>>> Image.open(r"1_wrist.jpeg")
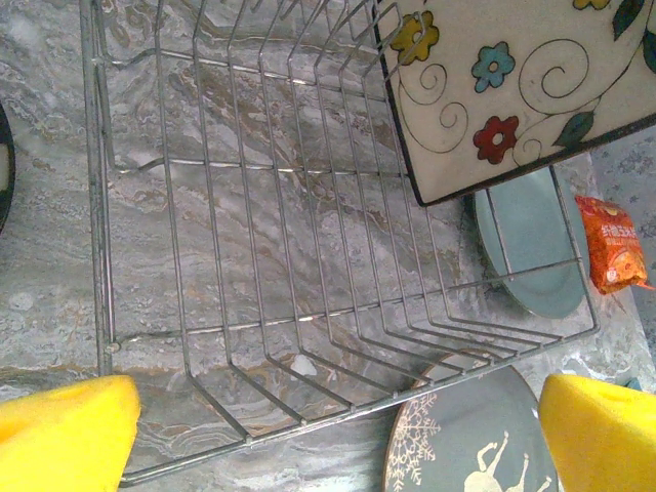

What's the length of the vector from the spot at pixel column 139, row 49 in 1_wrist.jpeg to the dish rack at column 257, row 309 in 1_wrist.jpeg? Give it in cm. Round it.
21 cm

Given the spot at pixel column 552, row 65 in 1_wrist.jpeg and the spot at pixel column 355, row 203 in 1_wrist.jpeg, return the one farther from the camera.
The spot at pixel column 355, row 203 in 1_wrist.jpeg

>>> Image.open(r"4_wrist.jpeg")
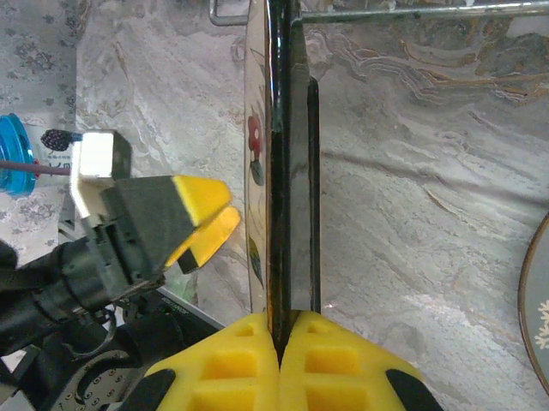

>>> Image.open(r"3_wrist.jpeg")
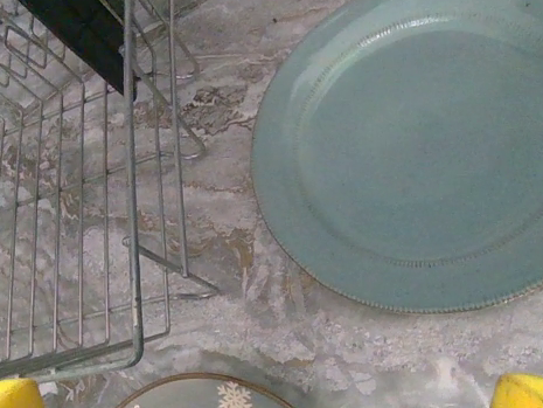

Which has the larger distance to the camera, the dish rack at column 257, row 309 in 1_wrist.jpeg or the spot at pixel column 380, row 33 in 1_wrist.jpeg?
The spot at pixel column 380, row 33 in 1_wrist.jpeg

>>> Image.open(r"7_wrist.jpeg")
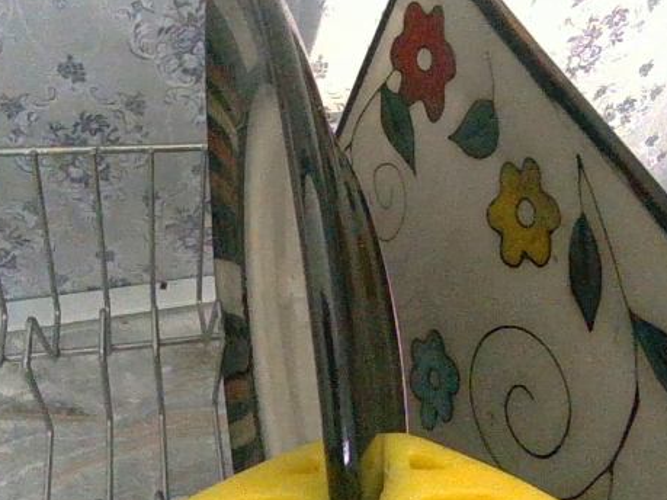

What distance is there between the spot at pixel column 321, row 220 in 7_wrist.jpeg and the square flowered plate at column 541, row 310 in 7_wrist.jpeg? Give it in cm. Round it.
11 cm

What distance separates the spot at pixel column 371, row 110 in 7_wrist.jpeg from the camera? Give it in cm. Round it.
25 cm

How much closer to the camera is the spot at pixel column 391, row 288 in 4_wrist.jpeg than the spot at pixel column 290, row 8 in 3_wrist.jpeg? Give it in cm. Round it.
12 cm

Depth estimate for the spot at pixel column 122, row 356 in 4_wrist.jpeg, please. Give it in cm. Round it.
31 cm

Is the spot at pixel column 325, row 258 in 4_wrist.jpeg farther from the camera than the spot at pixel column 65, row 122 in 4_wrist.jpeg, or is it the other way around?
The spot at pixel column 65, row 122 in 4_wrist.jpeg

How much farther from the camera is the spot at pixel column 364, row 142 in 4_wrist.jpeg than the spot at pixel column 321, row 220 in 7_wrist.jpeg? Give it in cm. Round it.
17 cm

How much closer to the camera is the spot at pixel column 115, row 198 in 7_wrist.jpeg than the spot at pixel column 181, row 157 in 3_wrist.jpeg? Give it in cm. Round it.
5 cm

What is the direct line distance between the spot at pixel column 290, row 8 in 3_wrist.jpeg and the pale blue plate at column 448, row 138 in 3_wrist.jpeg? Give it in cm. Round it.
17 cm

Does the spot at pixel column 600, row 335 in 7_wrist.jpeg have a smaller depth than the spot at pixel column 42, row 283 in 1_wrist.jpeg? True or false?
True

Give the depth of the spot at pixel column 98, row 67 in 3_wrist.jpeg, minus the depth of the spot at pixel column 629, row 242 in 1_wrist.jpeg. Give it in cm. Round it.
-23 cm

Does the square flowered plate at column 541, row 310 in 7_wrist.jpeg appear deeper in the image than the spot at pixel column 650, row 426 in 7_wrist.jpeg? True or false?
True

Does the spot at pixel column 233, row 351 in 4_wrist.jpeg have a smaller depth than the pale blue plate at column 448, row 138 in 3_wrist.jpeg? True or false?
True

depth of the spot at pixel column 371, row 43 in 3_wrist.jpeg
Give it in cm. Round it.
32 cm

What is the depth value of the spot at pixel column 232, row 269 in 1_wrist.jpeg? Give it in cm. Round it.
29 cm

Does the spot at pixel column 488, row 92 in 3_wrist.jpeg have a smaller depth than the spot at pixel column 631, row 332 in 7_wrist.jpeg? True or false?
False

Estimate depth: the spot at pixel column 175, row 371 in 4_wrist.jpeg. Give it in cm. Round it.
6 cm

